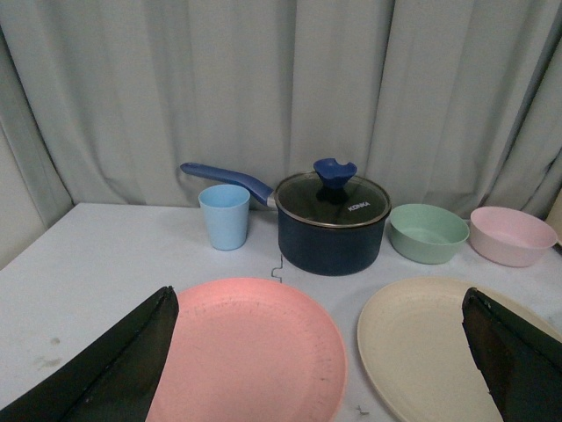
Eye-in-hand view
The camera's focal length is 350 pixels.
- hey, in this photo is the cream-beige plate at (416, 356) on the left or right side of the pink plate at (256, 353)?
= right
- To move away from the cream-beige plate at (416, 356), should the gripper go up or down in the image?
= up
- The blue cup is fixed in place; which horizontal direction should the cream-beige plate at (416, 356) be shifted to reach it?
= left
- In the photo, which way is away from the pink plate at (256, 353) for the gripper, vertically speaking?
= up
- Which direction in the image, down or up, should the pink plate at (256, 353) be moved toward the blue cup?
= up
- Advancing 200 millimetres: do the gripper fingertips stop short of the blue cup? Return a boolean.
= True
